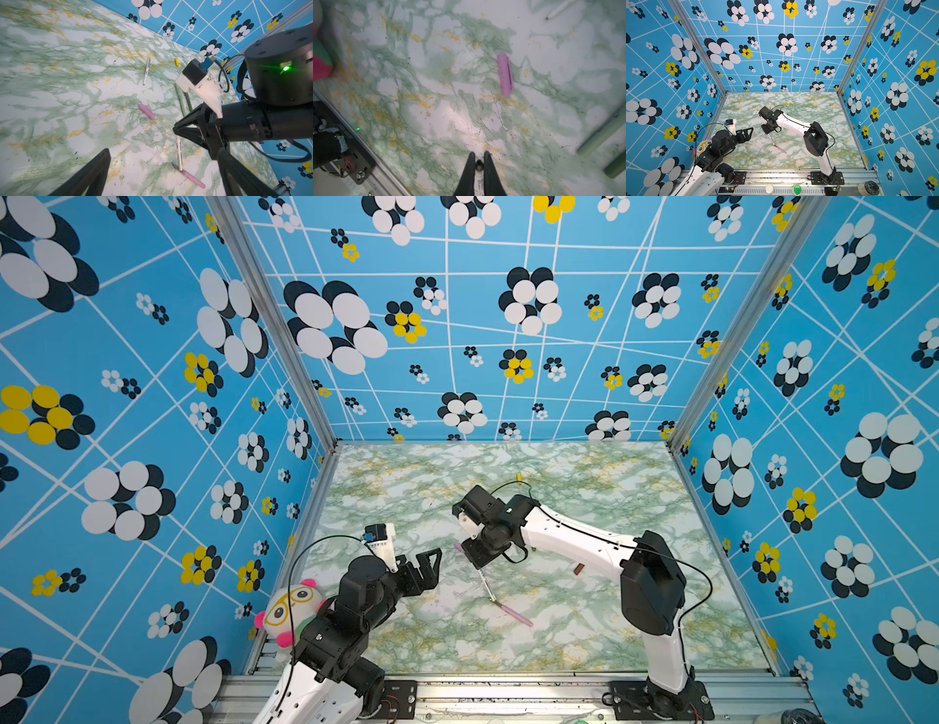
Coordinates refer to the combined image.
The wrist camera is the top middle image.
Query: How wide does the hand have to open to take the pink pen cap near (504, 74)? Roughly is fine.
Result: 0.02 meters.
Query: From where this photo was taken, how far away is the pink pen cap near (504, 74)?
A) 0.16 meters
B) 0.10 meters
Result: A)
